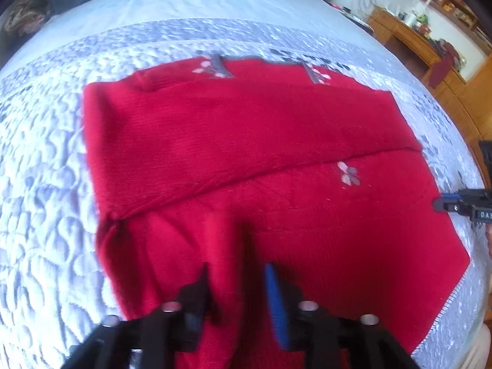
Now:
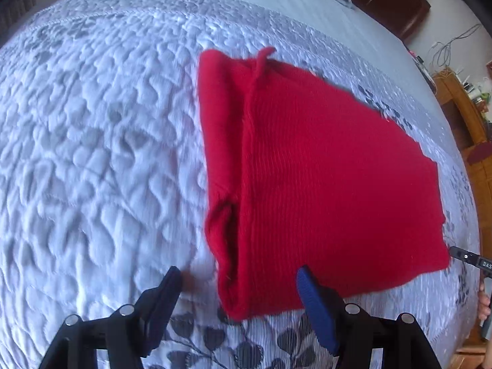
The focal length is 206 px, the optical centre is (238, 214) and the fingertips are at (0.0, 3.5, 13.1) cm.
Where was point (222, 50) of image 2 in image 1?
[106, 80]
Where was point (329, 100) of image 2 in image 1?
[230, 75]
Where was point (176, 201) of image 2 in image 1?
[80, 235]
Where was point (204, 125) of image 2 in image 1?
[88, 156]
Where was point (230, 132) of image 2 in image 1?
[108, 152]
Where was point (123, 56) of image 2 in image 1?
[30, 125]
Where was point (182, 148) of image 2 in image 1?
[81, 185]
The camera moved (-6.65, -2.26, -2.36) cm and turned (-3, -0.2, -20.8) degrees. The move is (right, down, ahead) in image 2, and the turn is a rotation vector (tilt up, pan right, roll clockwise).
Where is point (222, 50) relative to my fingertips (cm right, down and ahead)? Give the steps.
Same point in image 1: (106, 80)
Lens distortion: too large to triangulate
Depth by eye ≈ 18.6 cm
Right of the camera ≈ -1.9 cm
Down from the camera ≈ -19.3 cm
From the fingertips = (right, down, depth) - fingertips = (-1.9, -19.3, 18.6) - (0.0, 3.5, 13.1) = (-1.9, -22.8, 5.5) cm
Would the fingertips close on that exact spot? no
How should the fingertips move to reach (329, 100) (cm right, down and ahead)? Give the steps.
Same point in image 1: (230, 75)
Lens distortion: too large to triangulate
Depth by eye ≈ 20.9 cm
Right of the camera ≈ 11.2 cm
Down from the camera ≈ -14.0 cm
From the fingertips = (right, down, depth) - fingertips = (11.2, -14.0, 20.9) - (0.0, 3.5, 13.1) = (11.2, -17.5, 7.8) cm
Would the fingertips close on that exact spot? no
